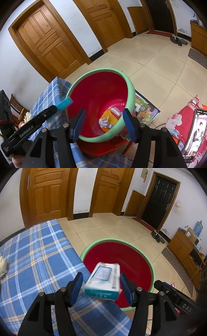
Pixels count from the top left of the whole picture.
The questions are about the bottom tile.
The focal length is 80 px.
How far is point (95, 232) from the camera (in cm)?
125.7
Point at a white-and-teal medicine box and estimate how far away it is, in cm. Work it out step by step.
Pixel: (103, 281)
Endpoints: (89, 277), (120, 282)
Size in pixels = √((120 − 89)² + (282 − 277)²) = 31 px
True size ≈ 4.4 cm
Distance = focal length × true size / size in pixels = 80 × 4.4 / 31 = 11.4 cm
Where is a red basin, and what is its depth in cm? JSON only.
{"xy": [129, 258], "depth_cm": 32.2}
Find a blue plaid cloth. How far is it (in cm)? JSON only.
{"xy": [39, 258], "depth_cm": 15.3}
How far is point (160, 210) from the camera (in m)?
1.742
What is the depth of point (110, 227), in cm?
146.2
